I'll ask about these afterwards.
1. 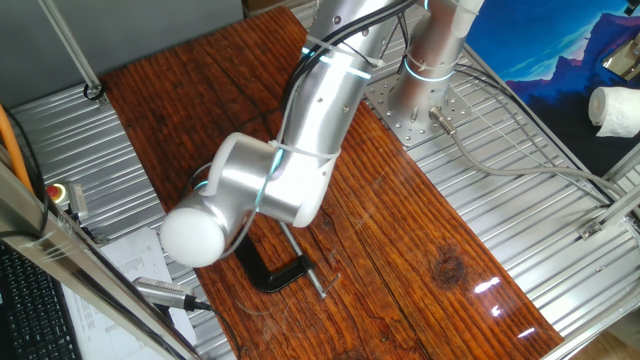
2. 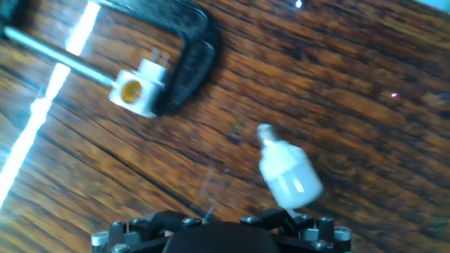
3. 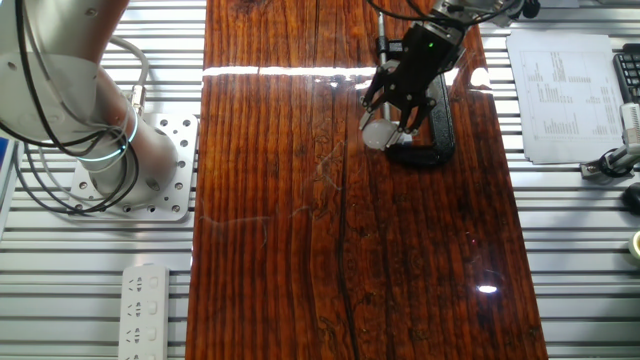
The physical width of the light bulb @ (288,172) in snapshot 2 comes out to 2.0 inches.
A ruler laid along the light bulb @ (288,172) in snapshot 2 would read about 3.8 inches.
